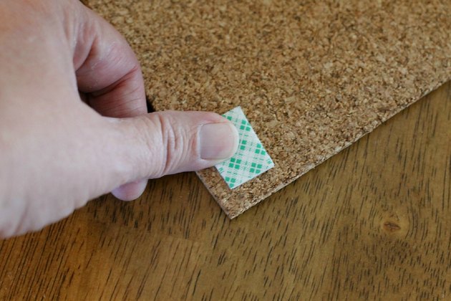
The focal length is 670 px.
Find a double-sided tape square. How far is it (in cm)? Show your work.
Position in the image: (244, 154)
Opposite edges: (240, 107), (244, 182)
Span in pixels = sqrt((244 - 240)**2 + (182 - 107)**2) = 75 px
Physical span ~ 2.8 cm
Depth = focal length * physical span / span in pixels = 670 * 2.8 / 75 = 25.0 cm
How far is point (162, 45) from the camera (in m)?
0.266
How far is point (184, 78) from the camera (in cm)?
26.0
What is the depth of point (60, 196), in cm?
19.4
